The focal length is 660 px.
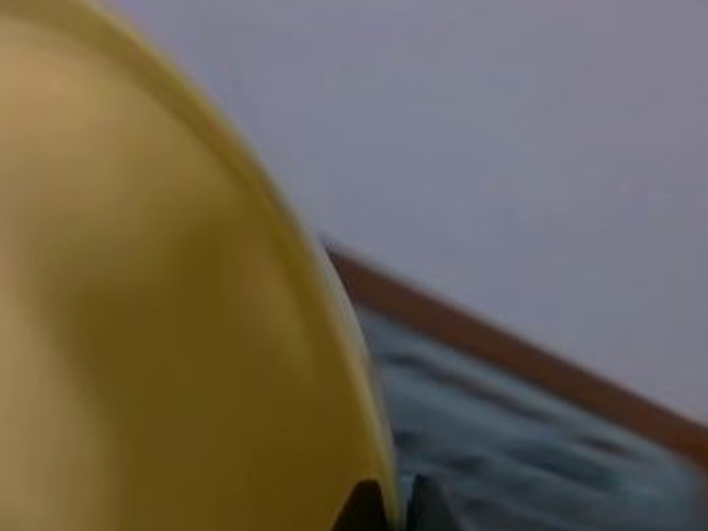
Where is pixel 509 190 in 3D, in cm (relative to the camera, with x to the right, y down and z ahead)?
(12.4, -5.9, 51.8)

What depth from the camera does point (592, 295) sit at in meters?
0.61

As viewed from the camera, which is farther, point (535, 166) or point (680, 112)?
point (535, 166)

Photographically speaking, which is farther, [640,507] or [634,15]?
[640,507]

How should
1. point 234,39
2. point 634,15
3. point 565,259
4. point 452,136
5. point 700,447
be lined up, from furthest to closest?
point 700,447 > point 565,259 > point 452,136 > point 234,39 > point 634,15

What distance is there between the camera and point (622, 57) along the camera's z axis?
1.393 feet

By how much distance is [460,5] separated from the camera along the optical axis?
40.7 centimetres

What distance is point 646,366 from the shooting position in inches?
27.45

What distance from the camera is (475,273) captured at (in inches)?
23.49

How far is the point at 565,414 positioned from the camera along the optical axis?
1.632 feet

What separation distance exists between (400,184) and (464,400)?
175mm

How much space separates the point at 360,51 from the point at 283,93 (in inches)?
2.52

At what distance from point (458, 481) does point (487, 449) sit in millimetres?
40

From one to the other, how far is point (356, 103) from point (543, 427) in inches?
11.27

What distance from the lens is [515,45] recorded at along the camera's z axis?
42.4 cm

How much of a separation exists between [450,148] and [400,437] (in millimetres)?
223

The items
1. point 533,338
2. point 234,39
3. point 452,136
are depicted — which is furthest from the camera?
point 533,338

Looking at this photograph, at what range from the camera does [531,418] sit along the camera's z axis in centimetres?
50.0

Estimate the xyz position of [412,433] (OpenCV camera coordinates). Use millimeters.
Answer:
(46, 131, 504)

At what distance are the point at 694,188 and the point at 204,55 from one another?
1.246ft

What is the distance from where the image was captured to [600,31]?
414 millimetres

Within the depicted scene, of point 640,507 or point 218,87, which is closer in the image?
point 218,87

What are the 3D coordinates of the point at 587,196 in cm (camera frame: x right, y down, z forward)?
(18.7, -5.4, 51.6)
